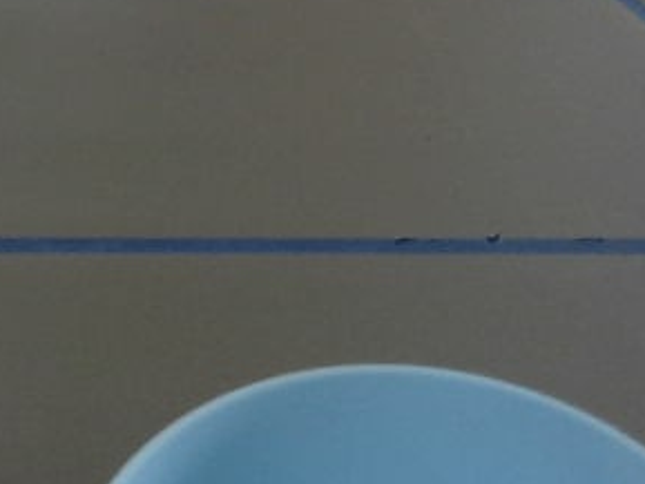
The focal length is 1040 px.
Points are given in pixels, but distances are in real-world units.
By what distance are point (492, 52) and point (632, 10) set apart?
0.356 ft

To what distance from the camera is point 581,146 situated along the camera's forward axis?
415 mm

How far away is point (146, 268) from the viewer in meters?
0.321

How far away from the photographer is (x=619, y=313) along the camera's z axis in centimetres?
31.5

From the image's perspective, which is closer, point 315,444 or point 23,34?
point 315,444

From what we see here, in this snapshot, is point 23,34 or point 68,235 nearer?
point 68,235

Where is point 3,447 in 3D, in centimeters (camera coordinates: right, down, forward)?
(-7.8, 5.0, 24.8)

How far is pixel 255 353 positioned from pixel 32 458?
0.069 meters

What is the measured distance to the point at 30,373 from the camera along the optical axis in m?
0.273

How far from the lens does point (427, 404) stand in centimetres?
14.5

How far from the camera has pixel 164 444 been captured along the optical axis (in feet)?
0.424

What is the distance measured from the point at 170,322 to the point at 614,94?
25.2 centimetres

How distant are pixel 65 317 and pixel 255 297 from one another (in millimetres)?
56

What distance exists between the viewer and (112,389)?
0.269 metres

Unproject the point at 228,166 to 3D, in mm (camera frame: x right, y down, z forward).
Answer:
(-35, -28, 385)

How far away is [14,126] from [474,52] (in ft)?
0.723

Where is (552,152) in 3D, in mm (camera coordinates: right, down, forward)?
(88, -34, 409)

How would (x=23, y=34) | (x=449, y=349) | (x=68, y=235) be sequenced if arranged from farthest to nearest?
(x=23, y=34) → (x=68, y=235) → (x=449, y=349)

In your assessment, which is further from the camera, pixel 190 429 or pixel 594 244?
pixel 594 244

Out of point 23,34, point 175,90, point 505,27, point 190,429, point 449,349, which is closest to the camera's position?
point 190,429

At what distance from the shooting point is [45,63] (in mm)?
466

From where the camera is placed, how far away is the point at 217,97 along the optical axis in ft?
1.443
